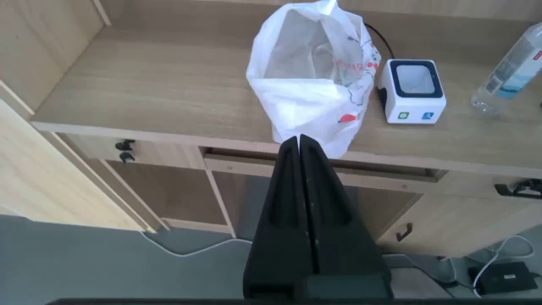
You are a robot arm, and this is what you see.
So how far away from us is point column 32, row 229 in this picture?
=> 106.0 centimeters
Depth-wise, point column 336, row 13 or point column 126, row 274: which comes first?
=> point column 336, row 13
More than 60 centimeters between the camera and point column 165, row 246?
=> yes
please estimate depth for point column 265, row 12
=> 70.2 centimeters
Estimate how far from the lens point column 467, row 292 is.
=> 94.3 centimeters
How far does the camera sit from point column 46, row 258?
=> 99.7 centimeters
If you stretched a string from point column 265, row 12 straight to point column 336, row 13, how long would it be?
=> 28.2 centimeters
